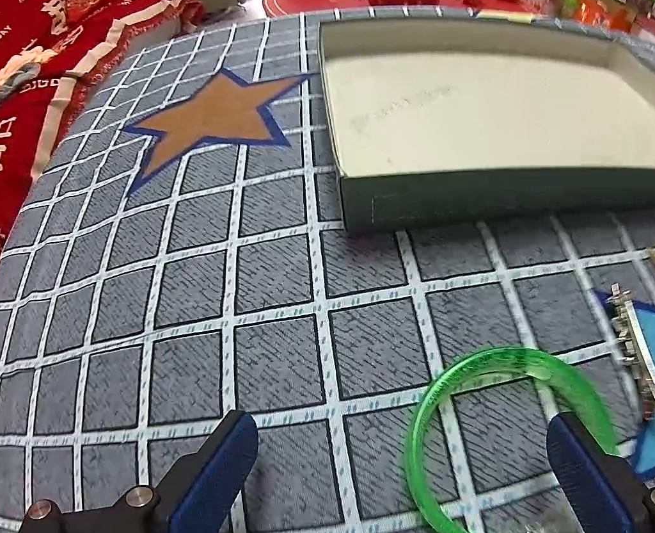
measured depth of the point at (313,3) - 80.9 centimeters
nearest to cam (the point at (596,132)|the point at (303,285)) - The point at (303,285)
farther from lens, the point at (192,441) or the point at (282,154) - The point at (282,154)
